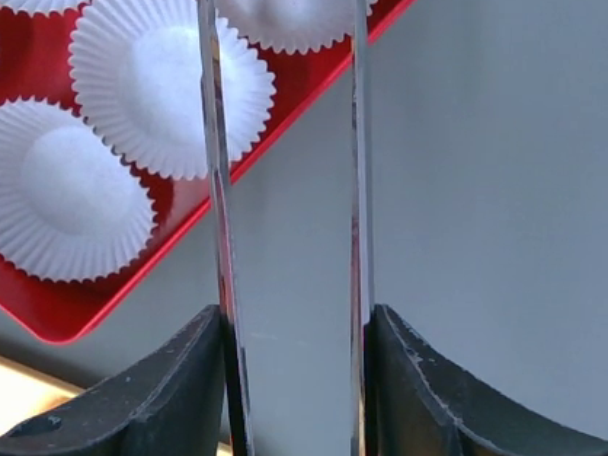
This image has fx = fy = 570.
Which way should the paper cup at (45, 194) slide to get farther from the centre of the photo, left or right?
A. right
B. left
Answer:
B
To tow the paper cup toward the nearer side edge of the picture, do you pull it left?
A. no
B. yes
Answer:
B
